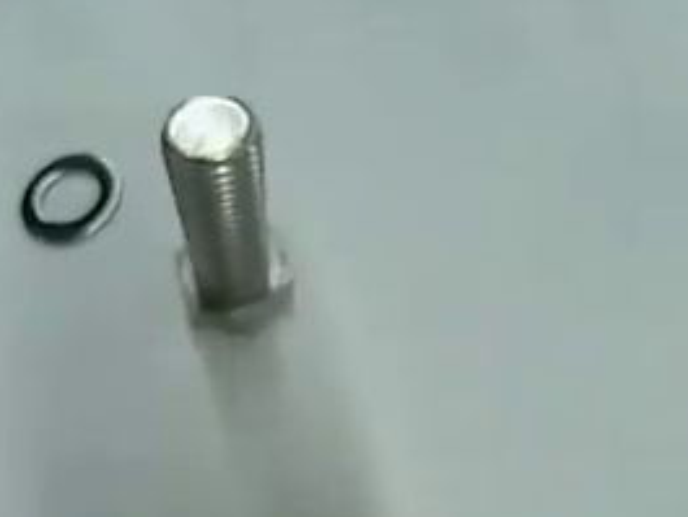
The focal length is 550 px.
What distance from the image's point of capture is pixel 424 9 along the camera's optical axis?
23.5 cm

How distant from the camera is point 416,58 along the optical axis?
215 mm

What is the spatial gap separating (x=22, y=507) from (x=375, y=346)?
4.27 inches

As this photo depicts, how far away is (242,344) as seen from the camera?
148mm

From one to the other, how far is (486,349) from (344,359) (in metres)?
0.04

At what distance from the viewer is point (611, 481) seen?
140mm

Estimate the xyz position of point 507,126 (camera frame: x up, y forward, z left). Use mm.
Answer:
(52, 202, -63)

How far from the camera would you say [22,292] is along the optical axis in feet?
0.49

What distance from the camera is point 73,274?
0.15 m

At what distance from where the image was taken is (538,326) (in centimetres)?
16.1

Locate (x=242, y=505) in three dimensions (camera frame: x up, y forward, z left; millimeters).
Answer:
(-62, 127, 25)

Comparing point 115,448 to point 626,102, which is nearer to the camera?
point 115,448

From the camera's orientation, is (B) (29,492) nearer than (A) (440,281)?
Yes

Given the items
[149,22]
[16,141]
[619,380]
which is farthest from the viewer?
[149,22]

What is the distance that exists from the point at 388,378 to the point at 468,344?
0.03 metres

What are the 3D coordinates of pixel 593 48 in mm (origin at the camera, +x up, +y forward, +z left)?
(109, 241, -124)

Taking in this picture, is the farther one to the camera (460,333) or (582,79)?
(582,79)

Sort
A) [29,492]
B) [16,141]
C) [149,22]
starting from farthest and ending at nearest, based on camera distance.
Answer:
[149,22]
[16,141]
[29,492]

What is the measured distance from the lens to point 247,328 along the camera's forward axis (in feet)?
0.49

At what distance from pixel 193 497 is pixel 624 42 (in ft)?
0.94

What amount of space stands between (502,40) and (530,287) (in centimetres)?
12.6

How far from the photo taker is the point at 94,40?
208mm

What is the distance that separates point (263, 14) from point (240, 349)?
15.2 cm
